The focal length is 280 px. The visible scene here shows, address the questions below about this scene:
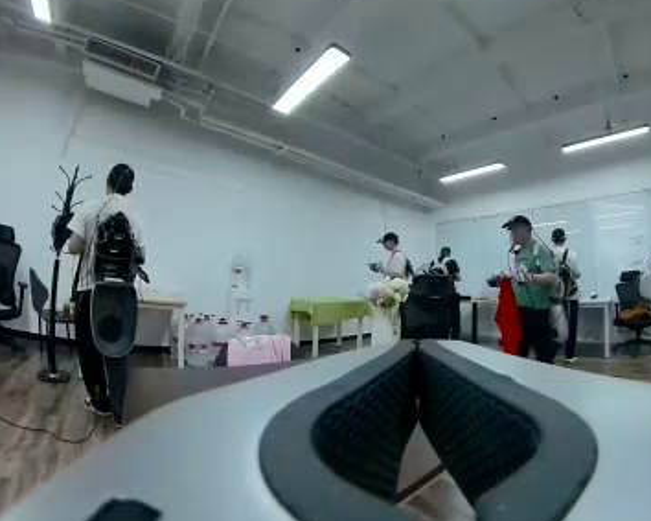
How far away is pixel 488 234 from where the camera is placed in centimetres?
453.0

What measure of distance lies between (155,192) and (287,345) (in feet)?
9.10

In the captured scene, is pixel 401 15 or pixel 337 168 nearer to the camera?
pixel 401 15

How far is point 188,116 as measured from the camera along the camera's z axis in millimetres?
2992

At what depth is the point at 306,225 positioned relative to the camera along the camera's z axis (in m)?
4.19

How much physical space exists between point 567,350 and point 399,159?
3.66 metres

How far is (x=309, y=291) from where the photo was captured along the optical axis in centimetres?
415.8

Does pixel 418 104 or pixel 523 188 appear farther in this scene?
pixel 523 188

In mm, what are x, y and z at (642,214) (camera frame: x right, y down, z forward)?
(4433, -434, 2273)

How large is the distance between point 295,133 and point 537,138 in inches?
163.90

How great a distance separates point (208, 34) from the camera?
84.15 inches

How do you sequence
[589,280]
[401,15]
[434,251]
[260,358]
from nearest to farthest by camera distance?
[260,358]
[401,15]
[589,280]
[434,251]

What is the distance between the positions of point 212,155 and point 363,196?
2.53 m

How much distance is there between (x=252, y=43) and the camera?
263.3cm

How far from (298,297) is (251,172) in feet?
6.03

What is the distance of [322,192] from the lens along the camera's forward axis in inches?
172.17

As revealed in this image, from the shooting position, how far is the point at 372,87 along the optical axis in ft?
10.84

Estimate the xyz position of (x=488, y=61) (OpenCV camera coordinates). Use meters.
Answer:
(1.818, -2.349, 2.344)

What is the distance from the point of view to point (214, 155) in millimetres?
3510

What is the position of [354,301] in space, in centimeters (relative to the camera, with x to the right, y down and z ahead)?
(37.3, 55.5, 383.4)

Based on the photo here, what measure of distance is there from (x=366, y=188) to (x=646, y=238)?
184.22 inches

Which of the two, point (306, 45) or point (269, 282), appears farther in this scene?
point (269, 282)

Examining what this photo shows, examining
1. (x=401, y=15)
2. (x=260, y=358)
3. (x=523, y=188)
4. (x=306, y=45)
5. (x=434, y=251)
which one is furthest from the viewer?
(x=434, y=251)
